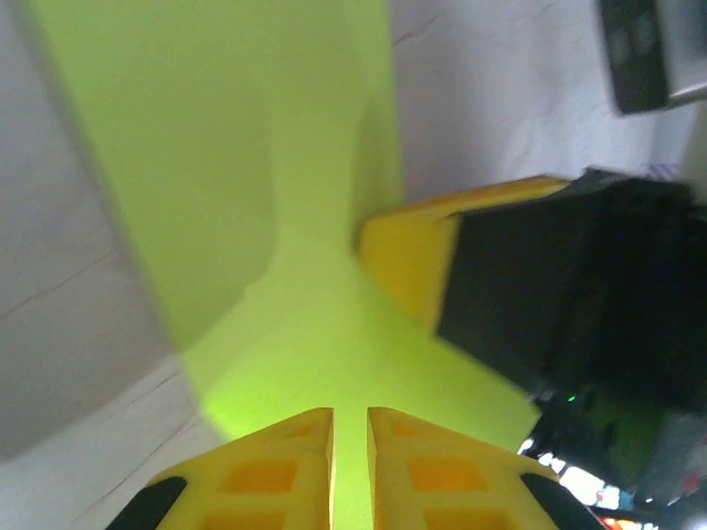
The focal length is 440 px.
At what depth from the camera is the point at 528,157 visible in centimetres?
23.4

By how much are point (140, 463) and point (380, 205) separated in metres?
0.104

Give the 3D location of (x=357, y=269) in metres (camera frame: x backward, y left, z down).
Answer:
(-0.150, -0.003, 0.001)

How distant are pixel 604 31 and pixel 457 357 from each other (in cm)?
15.1

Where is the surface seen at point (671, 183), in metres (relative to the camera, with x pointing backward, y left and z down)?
(-0.110, -0.083, -0.021)

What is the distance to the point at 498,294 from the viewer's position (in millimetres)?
116

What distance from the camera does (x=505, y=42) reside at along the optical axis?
190mm

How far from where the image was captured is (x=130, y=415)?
0.101 metres

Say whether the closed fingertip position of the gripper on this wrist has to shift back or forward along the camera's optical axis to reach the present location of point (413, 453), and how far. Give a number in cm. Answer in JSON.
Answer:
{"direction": "back", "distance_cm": 2.3}

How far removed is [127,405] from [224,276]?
3.8cm

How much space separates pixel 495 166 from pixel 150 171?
6.44 inches

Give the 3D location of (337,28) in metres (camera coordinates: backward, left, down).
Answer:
(-0.121, 0.003, -0.067)

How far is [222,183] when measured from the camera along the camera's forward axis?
10.6cm

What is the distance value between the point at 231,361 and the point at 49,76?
0.252 feet

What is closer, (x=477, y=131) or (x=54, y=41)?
(x=54, y=41)

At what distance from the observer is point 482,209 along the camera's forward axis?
0.375 feet

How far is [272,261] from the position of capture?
4.81 inches

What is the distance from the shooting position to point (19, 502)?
0.088 m

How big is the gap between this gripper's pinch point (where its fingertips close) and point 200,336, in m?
0.046

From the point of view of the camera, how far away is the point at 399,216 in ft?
0.429

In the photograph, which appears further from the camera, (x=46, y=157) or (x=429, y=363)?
(x=429, y=363)

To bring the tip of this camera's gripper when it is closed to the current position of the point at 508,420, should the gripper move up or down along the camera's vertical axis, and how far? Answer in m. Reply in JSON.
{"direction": "down", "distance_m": 0.074}

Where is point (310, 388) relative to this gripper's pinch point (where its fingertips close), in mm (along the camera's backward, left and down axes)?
(-53, 13, 6)

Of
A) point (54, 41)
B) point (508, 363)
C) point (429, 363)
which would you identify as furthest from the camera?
point (429, 363)

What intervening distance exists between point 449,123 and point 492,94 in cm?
3.7

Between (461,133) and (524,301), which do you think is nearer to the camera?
(524,301)

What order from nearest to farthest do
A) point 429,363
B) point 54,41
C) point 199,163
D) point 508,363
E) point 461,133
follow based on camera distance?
point 54,41, point 199,163, point 508,363, point 461,133, point 429,363
